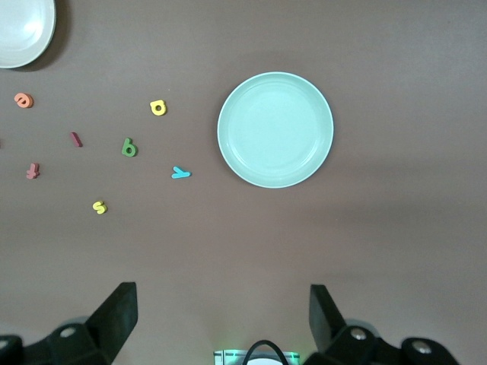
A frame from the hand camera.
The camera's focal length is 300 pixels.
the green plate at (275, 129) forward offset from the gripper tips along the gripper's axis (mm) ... 376
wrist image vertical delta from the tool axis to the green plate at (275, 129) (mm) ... up: 113
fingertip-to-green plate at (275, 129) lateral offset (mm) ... right: 68
